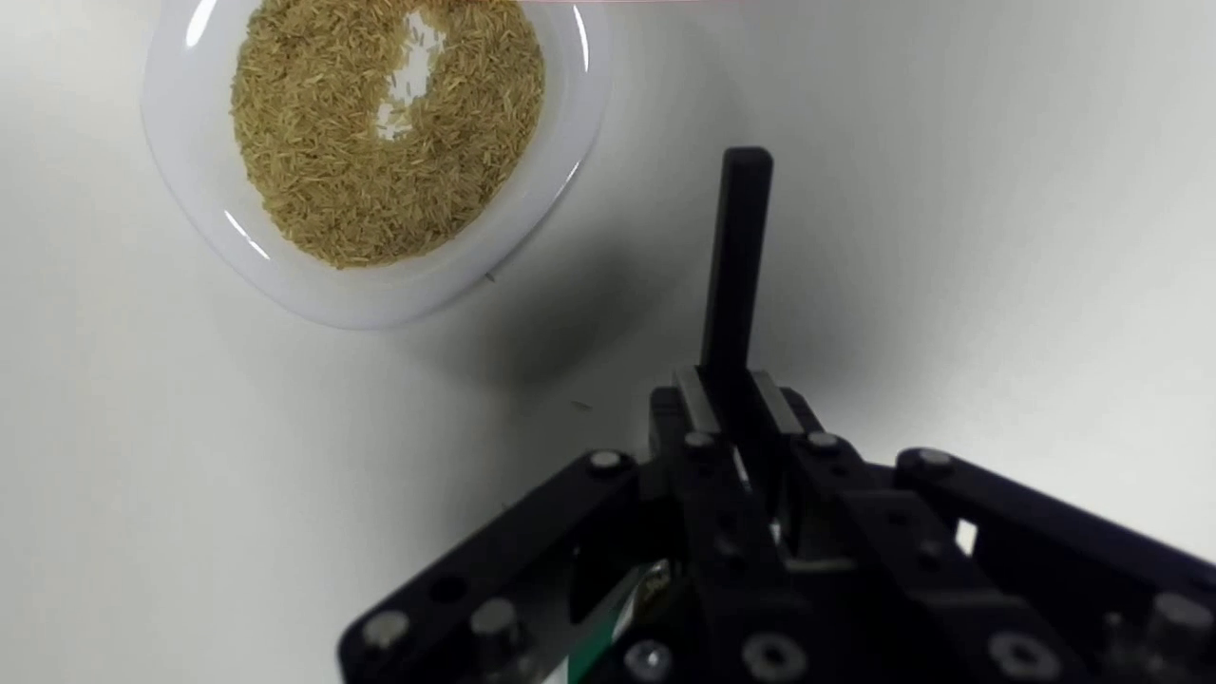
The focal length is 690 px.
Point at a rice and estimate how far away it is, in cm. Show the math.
Pixel: (369, 198)
Opposite edges: (236, 133), (532, 133)
Size in pixels = 532 − 236 = 296 px
True size ≈ 15.0 cm
Distance from the camera = focal length × true size ÷ size in pixels = 690 × 15.0 ÷ 296 = 35.0 cm
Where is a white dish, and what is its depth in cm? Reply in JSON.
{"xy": [356, 297], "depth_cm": 31.9}
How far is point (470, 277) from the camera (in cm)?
31.1
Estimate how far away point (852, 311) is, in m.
0.306
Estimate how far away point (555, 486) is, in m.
0.114
